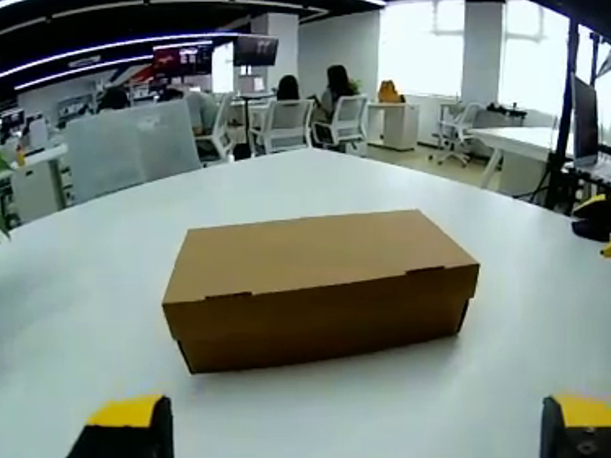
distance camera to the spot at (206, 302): 277 mm
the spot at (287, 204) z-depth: 750 mm
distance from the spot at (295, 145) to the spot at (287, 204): 2591 mm
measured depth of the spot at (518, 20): 3502 mm
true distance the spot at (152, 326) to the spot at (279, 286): 206 mm
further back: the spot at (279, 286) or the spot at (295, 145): the spot at (295, 145)
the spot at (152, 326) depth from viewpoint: 382 mm
